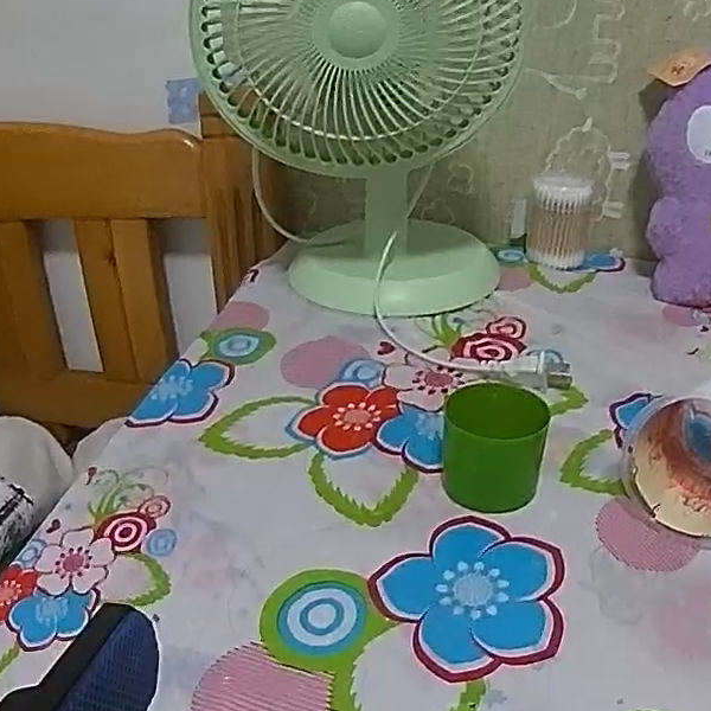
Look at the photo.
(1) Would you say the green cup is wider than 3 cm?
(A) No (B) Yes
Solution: (B)
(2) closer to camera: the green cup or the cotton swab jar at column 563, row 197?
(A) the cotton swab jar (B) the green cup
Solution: (B)
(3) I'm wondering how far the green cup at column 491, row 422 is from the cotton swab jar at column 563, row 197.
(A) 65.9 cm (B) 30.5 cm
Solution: (B)
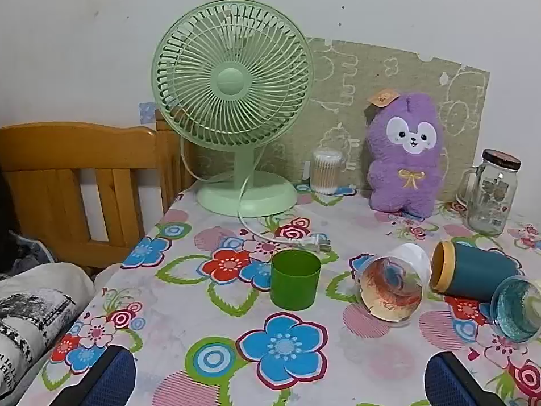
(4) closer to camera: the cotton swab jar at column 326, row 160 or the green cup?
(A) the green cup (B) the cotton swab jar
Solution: (A)
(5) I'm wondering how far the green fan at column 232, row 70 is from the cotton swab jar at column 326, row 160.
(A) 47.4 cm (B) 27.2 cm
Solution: (B)
